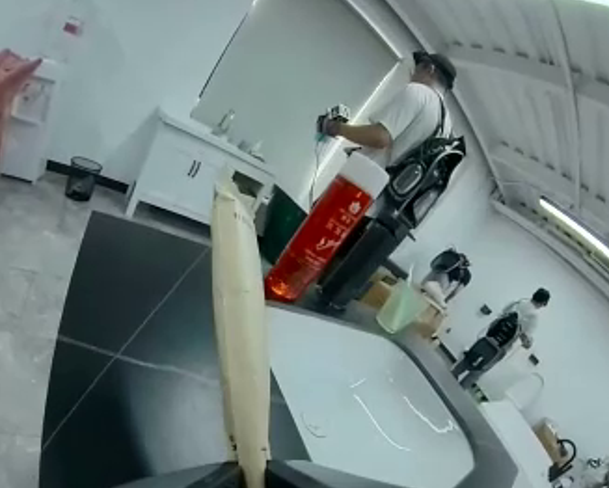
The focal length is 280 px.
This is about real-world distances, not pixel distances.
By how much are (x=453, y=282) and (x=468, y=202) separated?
161.8 centimetres

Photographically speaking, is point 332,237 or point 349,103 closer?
point 332,237

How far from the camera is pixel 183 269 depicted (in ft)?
0.989

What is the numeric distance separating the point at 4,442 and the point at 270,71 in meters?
2.920

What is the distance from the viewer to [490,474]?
0.347 meters

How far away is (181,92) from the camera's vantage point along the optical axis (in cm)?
210.1

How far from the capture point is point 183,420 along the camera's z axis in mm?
142

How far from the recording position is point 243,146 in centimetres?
254.2

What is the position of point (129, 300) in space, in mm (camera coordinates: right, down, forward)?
(-146, 42, 204)

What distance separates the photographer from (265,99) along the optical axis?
2.507 meters

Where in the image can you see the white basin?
(382, 401)

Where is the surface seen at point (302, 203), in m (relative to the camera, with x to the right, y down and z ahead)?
(-0.016, -0.434, 3.146)

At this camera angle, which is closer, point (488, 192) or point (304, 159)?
point (304, 159)

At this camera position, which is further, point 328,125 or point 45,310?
point 328,125

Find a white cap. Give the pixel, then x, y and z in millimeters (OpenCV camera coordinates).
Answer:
(364, 174), at (72, -85, 356)

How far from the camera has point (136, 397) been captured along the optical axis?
134 mm

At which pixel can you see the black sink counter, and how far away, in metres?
[120,393], 0.129 metres

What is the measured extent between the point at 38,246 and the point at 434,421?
172.8 cm

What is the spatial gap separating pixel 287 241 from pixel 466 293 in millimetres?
3777

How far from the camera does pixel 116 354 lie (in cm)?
15.1
